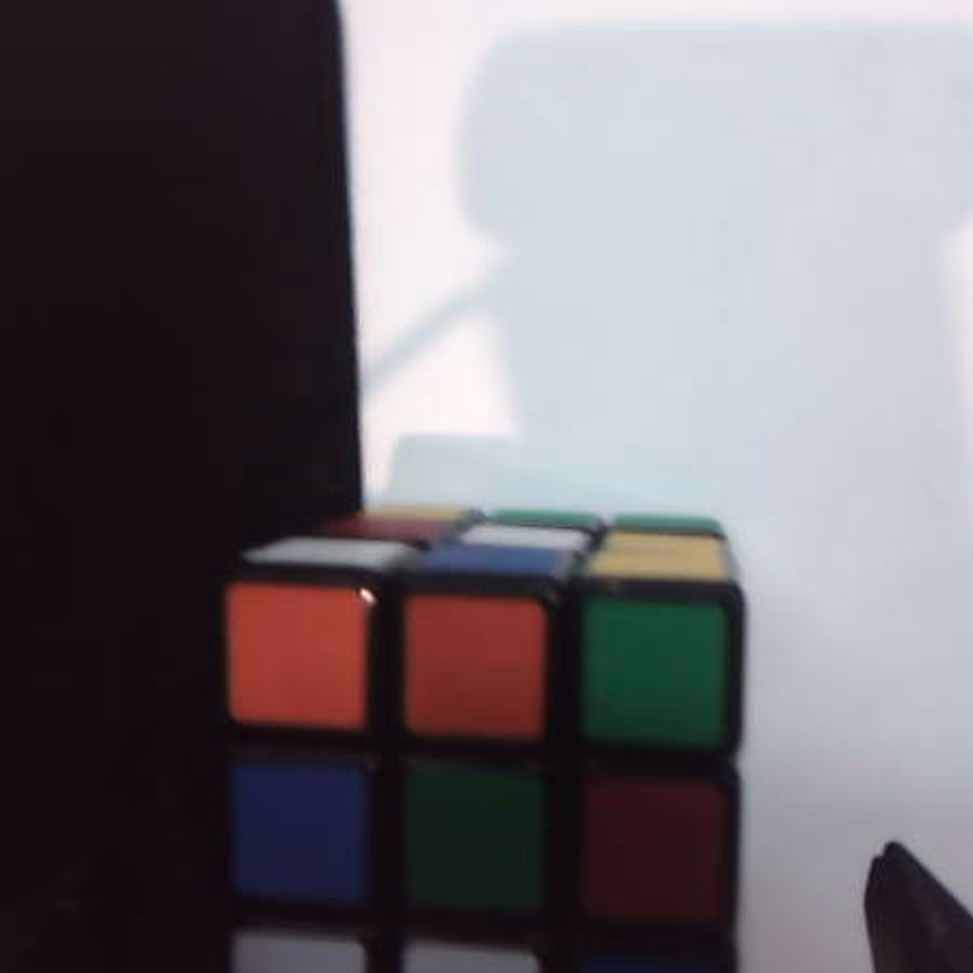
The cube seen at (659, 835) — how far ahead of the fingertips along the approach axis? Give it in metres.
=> 0.008 m.
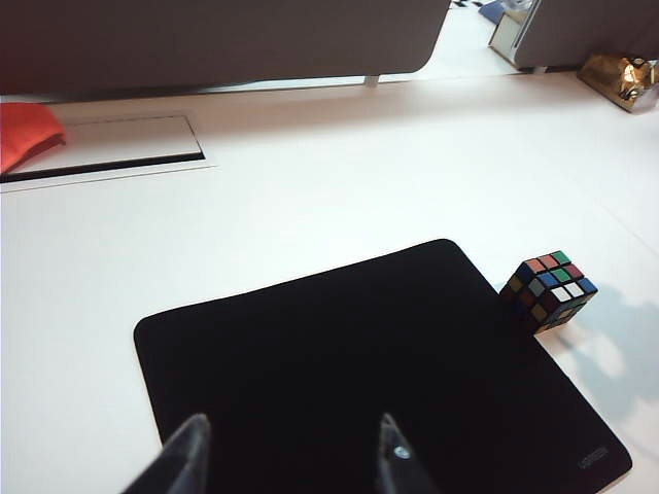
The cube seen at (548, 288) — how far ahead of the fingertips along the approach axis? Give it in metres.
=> 0.324 m.
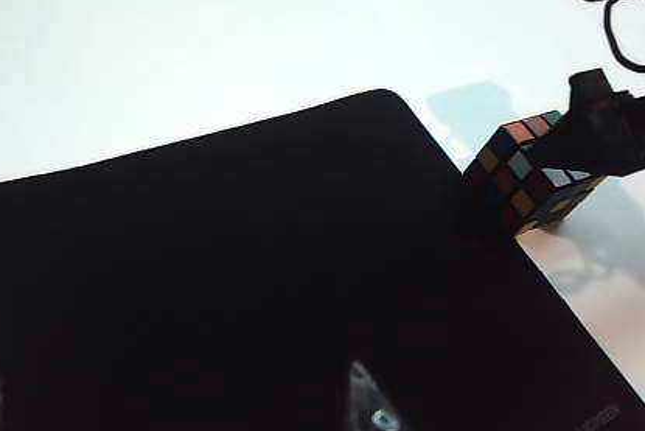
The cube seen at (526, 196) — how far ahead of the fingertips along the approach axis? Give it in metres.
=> 0.326 m.
